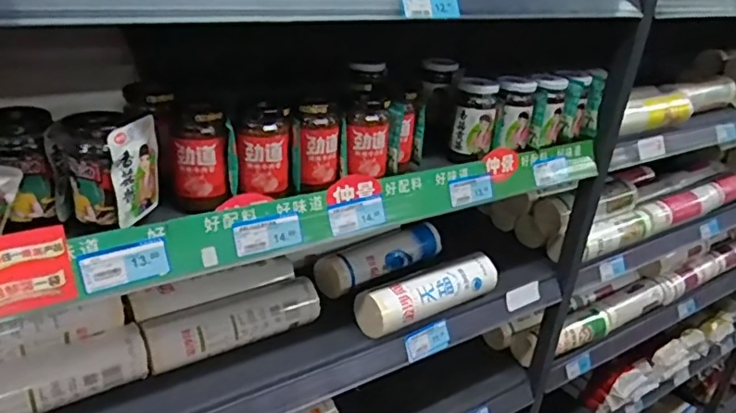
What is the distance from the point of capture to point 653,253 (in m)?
1.250

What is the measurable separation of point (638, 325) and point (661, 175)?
0.366m

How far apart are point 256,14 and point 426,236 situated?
0.607 meters

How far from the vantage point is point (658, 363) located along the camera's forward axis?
63.34 inches

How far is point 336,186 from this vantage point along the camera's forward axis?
2.193 ft

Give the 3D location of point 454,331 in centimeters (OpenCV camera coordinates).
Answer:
(13.7, 19.8, 90.9)

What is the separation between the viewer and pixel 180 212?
0.635m

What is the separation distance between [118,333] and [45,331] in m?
0.080

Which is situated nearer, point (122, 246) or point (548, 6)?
point (122, 246)

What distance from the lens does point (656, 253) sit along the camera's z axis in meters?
1.268

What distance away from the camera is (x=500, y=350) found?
1.220 metres

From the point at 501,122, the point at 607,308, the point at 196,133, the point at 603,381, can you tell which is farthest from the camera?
the point at 603,381

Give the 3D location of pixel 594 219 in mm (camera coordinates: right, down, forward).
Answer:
(432, 26, 1098)

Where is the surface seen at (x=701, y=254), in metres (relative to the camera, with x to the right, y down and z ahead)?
(0.893, 0.128, 1.545)

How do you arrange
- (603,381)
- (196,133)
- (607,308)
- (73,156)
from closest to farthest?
(73,156) → (196,133) → (607,308) → (603,381)

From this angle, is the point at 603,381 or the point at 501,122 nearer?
the point at 501,122

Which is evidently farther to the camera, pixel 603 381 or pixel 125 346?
pixel 603 381

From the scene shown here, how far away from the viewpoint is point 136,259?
1.823 feet

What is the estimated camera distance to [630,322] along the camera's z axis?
53.72 inches

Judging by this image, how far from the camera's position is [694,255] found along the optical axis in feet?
5.060

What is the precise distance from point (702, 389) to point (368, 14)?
2.223m

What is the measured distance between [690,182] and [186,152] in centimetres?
130.2

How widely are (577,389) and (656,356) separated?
287 mm
